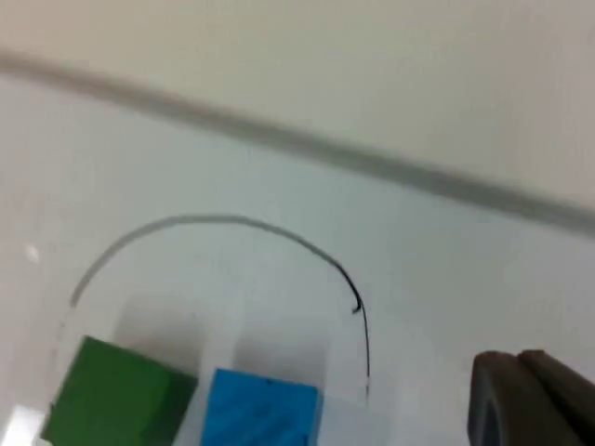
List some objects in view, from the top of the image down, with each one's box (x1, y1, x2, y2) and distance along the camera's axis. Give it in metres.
- green cube: [41, 337, 197, 446], 0.255 m
- blue cube: [201, 369, 323, 446], 0.245 m

